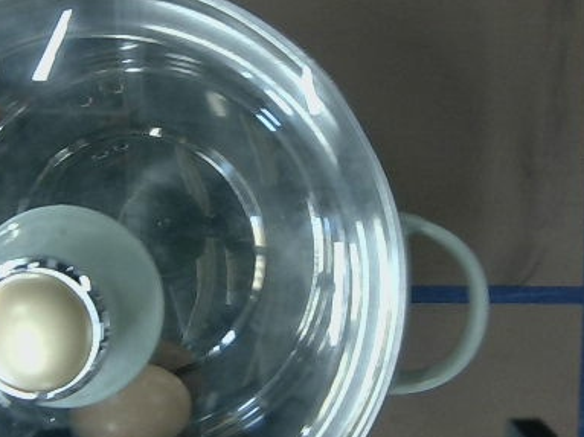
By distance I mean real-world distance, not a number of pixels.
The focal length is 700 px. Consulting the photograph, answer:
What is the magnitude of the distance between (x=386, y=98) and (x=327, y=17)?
0.06 metres

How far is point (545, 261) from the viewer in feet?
1.32

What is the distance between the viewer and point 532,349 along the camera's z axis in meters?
0.41

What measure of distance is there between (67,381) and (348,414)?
116mm

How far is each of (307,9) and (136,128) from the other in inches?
4.70

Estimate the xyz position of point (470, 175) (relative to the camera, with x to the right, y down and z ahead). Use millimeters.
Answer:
(98, -24, 397)

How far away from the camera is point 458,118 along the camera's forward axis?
393 millimetres

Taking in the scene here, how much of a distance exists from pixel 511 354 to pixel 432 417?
0.06 meters

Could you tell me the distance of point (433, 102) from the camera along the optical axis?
392 mm

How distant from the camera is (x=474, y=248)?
0.40 metres

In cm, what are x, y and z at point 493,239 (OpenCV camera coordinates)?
(11.1, 1.1, 40.1)

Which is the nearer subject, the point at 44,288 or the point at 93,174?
the point at 44,288

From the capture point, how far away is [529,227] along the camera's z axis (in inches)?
15.79

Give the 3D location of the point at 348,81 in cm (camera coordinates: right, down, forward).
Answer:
(3.1, -7.6, 39.0)

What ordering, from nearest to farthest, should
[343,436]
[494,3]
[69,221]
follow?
[69,221], [343,436], [494,3]

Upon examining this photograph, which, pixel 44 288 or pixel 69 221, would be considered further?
pixel 69 221

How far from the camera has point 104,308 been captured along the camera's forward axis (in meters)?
0.23

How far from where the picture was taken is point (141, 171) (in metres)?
0.35

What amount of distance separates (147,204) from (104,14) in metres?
0.11

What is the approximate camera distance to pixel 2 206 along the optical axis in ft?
1.05

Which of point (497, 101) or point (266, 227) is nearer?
point (266, 227)

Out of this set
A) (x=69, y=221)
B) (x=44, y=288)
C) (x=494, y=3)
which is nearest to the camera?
(x=44, y=288)

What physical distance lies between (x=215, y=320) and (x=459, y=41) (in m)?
0.20
